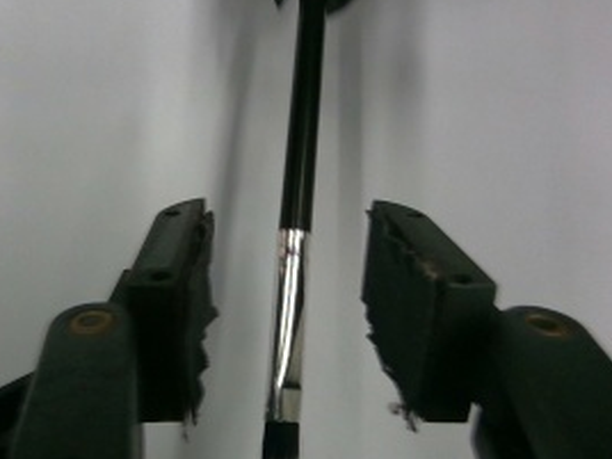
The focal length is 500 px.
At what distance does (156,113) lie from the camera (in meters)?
0.174

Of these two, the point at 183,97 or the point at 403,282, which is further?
the point at 183,97

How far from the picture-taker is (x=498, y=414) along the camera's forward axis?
2.72 inches

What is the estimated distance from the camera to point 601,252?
7.54 inches

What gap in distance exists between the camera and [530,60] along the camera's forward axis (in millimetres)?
196

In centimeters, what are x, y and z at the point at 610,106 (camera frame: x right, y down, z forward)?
(11.2, -4.6, 19.8)

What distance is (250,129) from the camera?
17.8 centimetres

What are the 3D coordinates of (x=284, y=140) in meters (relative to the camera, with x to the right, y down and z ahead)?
(-0.008, -0.032, 0.179)

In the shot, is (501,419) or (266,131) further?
(266,131)

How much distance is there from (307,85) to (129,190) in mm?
78

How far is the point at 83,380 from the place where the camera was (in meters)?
0.058

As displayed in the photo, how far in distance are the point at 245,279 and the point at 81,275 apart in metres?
0.057

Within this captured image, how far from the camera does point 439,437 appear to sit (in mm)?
175

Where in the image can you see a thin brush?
(298, 236)

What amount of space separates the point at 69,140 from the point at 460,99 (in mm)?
143

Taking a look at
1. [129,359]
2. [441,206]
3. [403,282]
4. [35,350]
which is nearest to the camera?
[129,359]

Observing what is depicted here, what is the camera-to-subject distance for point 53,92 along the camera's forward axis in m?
0.169

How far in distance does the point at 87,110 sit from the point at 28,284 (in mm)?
65
